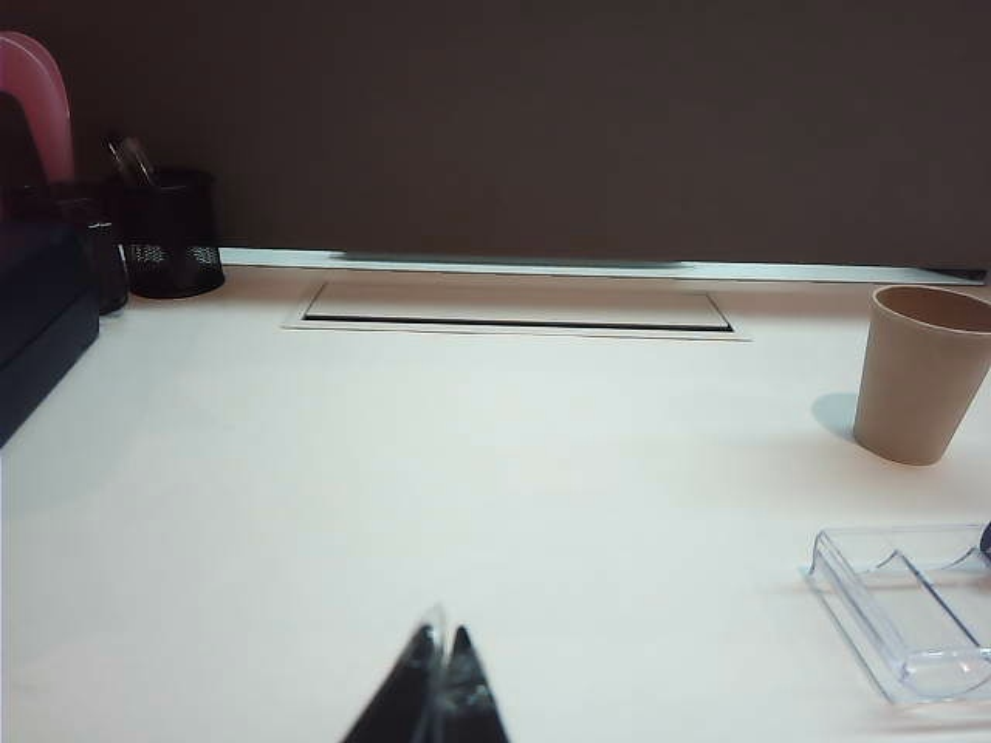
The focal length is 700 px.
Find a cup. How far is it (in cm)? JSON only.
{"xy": [920, 376], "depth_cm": 39.4}
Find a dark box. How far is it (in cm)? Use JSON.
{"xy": [39, 310], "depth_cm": 44.5}
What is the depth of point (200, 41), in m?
0.60
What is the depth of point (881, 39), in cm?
60.8
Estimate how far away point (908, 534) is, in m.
0.36
